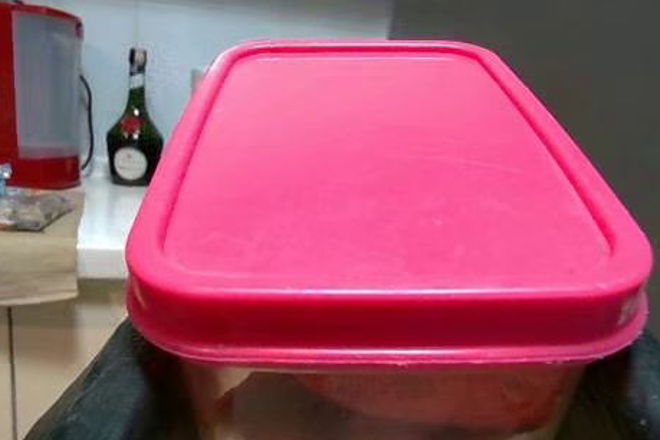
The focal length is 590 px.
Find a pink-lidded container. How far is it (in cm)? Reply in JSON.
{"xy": [384, 266], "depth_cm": 6.4}
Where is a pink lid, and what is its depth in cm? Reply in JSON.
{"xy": [360, 204], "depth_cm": 7.6}
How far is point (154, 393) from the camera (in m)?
0.067
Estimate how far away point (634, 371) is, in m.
0.067
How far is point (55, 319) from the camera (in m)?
0.636
